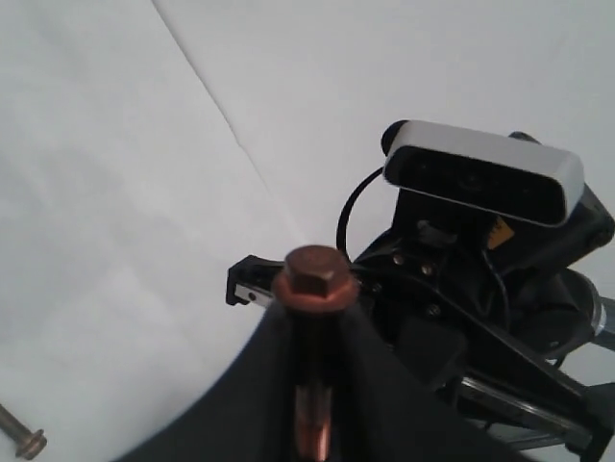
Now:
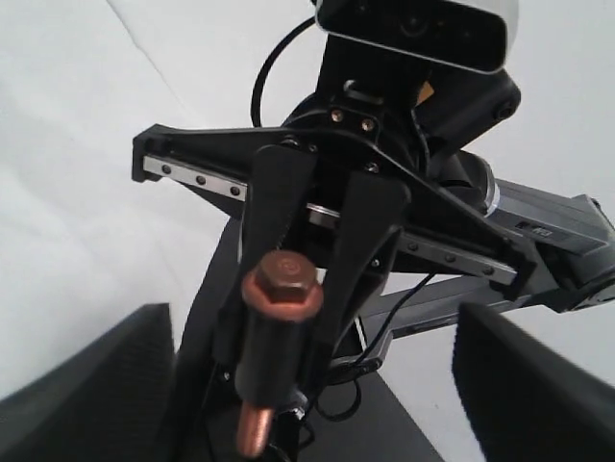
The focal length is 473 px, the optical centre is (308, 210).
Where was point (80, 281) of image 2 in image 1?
[170, 365]
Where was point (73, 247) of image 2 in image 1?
[168, 332]
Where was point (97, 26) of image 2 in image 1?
[208, 132]
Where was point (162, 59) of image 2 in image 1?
[260, 159]
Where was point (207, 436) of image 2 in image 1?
out of view
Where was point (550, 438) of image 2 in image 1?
on the gripper
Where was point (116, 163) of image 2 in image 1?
[212, 253]
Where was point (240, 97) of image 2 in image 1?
[327, 194]
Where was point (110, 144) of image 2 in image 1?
[209, 236]
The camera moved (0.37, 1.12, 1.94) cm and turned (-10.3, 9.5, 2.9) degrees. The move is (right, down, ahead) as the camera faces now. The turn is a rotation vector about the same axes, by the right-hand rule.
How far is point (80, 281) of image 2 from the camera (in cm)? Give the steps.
Same point in image 1: (170, 365)
Lens distortion: small
Corrected for the turn = (170, 365) rotated by (10.3, -9.5, -2.9) degrees = (94, 290)
Parallax in x = 94 - 80 = 14 px
Pixels from centre = 94 - 308 = -214 px
Depth = (focal length × move right - pixels from centre × move ahead) / parallax = (473 × 0.37 - (-214) × 1.94) / 14 = (175.01 - (-415.16)) / 14 = 590.17 / 14 = 42.2 cm
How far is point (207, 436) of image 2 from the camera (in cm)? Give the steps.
Same point in image 1: out of view, so can't triangulate
Estimated depth ≈ 46.6 cm
